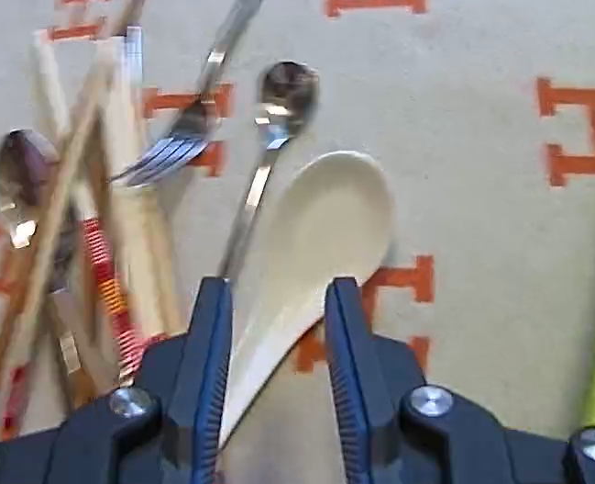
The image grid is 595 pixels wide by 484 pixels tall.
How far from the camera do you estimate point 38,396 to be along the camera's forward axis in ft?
0.735

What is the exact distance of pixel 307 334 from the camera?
19.7 centimetres

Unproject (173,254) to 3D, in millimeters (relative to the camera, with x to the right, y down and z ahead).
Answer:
(-50, 6, 224)

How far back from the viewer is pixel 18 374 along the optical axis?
230 millimetres

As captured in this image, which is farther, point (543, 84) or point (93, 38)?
point (93, 38)

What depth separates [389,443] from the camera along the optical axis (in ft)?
0.264

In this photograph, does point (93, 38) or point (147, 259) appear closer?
point (147, 259)

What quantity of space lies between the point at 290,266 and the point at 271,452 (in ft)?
0.219

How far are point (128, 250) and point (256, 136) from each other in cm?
7.1

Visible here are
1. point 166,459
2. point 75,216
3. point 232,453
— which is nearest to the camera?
point 166,459

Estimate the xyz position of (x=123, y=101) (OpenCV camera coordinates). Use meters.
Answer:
(-0.084, -0.066, 0.256)

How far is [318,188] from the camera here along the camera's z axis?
0.630 feet

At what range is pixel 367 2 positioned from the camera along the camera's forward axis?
0.760ft

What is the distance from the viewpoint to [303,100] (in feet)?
0.720

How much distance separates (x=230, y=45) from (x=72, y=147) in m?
0.089

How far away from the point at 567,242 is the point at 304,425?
10.9 cm

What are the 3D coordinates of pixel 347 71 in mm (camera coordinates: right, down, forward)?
(21, -70, 224)

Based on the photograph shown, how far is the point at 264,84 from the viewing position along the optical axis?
22.5 cm

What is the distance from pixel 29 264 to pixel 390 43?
185 millimetres

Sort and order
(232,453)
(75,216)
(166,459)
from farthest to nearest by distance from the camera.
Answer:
(75,216) > (232,453) > (166,459)

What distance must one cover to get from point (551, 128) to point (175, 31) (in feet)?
0.600

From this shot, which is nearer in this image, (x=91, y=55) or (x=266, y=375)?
(x=266, y=375)

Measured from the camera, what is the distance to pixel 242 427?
0.637 feet
